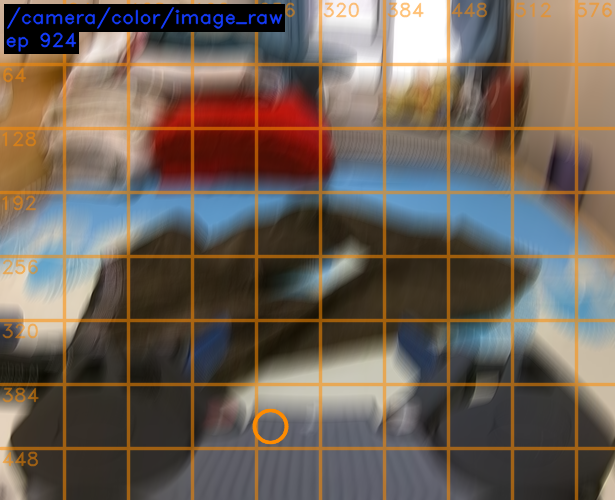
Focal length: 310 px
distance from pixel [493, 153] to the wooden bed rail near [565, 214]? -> They're about 0.607 m apart.
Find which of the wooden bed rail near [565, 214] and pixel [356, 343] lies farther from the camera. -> The more distant is the wooden bed rail near [565, 214].
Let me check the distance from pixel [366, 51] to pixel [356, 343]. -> I'd say 2.111 m.
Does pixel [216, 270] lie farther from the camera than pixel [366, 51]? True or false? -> False.
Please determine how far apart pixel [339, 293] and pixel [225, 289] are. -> Straight line: 0.188 m.
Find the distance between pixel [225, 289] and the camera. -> Its depth is about 0.500 m.
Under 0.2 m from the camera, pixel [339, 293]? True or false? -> False.
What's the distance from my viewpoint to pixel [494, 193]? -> The depth is 0.970 m.
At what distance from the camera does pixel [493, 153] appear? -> That's 1.279 m.
